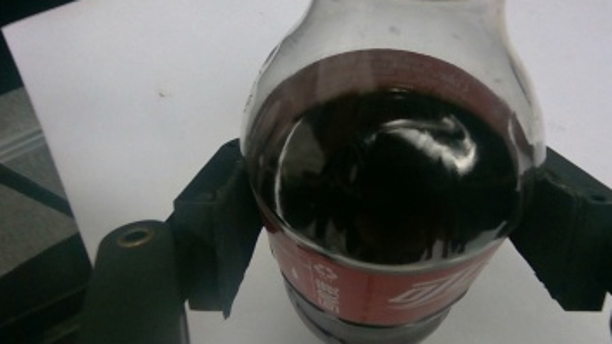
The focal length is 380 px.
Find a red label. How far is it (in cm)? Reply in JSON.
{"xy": [369, 296], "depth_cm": 7.7}
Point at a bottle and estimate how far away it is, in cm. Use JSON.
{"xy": [393, 137], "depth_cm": 6.5}
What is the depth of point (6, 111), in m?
1.247
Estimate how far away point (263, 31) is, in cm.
34.9
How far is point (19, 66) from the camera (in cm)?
33.6
